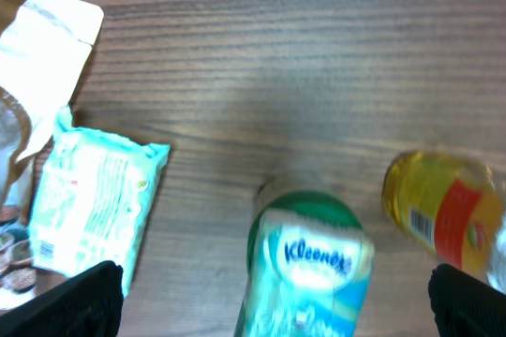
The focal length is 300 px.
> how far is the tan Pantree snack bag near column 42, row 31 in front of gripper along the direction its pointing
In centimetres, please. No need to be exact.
14 centimetres.
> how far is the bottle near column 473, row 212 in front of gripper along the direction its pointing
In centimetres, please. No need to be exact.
5 centimetres.
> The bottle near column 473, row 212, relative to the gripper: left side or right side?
Right.
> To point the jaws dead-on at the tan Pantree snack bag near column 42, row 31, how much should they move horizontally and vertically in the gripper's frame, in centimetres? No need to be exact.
16 centimetres to the left, then 7 centimetres up.
